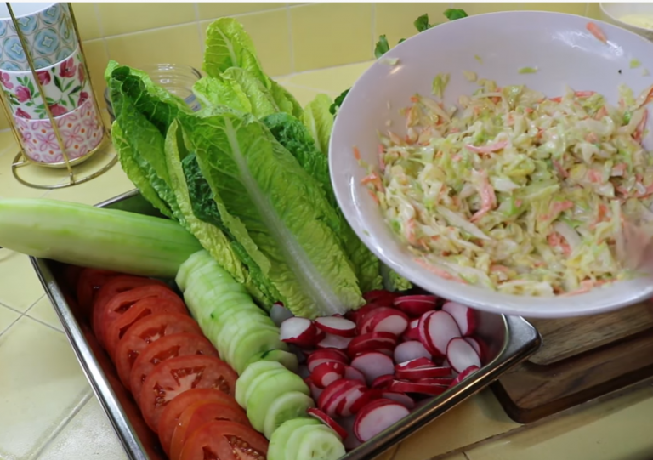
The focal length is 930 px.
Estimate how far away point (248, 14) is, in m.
0.968
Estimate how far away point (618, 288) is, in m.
0.582
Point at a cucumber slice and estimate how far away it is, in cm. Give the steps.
Pixel: (270, 394)
Endpoints: (247, 413), (296, 374)
Span in pixels = √((296 - 247)² + (413 - 374)²) = 63 px
Real span ≈ 4.3 cm
Distance = focal length · real span / span in pixels = 930 · 4.3 / 63 = 63.5 cm
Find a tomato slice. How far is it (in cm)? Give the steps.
Pixel: (182, 382)
Endpoints: (137, 400), (228, 365)
Span in pixels = √((228 - 137)² + (400 - 365)²) = 97 px
Real span ≈ 6.9 cm
Distance = focal length · real span / span in pixels = 930 · 6.9 / 97 = 66.2 cm
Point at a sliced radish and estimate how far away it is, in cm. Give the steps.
Pixel: (417, 388)
Endpoints: (390, 386), (446, 389)
Span in pixels = √((446 - 390)² + (389 - 386)²) = 56 px
Real span ≈ 3.9 cm
Distance = focal length · real span / span in pixels = 930 · 3.9 / 56 = 64.8 cm
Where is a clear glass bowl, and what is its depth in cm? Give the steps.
Pixel: (170, 82)
Endpoints: (105, 92), (201, 77)
Span in pixels = √((201 - 105)² + (92 - 77)²) = 97 px
Real span ≈ 10.1 cm
Distance = focal length · real span / span in pixels = 930 · 10.1 / 97 = 96.8 cm
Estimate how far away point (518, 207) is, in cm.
62.5
